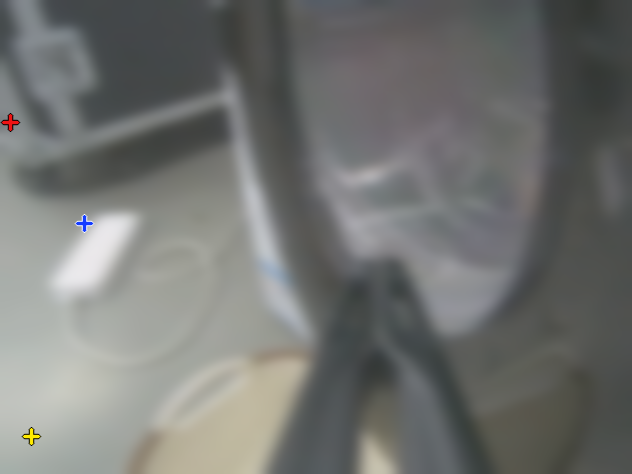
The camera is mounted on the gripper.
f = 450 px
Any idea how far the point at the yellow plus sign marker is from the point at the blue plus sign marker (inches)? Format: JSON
{"result_in": 21.9}
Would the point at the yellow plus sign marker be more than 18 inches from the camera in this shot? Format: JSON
{"result": true}
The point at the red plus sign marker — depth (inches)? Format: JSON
{"result_in": 37.8}
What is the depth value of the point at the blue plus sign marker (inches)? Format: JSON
{"result_in": 43.1}
